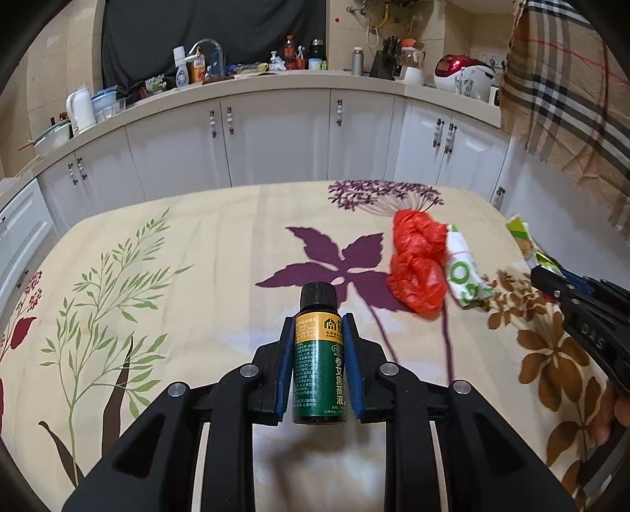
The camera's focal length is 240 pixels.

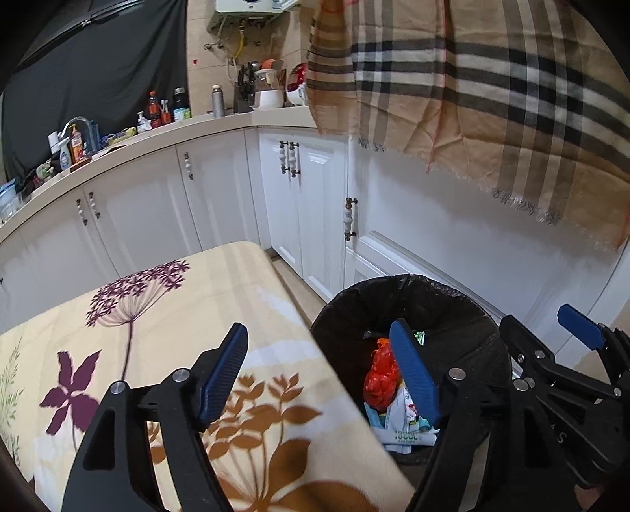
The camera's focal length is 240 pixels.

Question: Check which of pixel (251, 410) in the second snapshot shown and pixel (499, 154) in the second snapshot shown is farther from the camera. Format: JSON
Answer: {"estimate": "pixel (499, 154) in the second snapshot shown"}

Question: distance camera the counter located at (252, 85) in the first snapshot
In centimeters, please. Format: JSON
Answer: {"estimate_cm": 68.9}

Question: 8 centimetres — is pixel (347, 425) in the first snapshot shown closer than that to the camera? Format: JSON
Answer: {"estimate": false}

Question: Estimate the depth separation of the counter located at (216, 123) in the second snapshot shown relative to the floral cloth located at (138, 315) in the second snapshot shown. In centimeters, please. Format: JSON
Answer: {"estimate_cm": 56.2}

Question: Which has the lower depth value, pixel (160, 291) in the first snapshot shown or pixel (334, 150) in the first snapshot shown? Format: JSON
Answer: {"estimate": "pixel (160, 291) in the first snapshot shown"}

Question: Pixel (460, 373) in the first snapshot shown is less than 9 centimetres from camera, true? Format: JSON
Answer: {"estimate": false}

